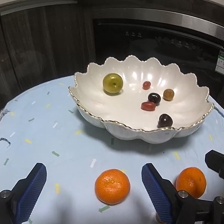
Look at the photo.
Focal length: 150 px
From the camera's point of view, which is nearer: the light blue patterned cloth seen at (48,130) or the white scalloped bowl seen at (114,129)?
The nearer to the camera, of the light blue patterned cloth seen at (48,130) and the white scalloped bowl seen at (114,129), is the white scalloped bowl.
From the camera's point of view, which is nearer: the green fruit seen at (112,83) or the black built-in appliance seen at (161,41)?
The nearer to the camera, of the green fruit seen at (112,83) and the black built-in appliance seen at (161,41), is the green fruit.
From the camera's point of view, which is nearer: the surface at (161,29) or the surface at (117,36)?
The nearer to the camera, of the surface at (161,29) and the surface at (117,36), is the surface at (161,29).
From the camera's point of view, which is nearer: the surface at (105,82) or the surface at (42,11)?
The nearer to the camera, of the surface at (105,82) and the surface at (42,11), is the surface at (105,82).
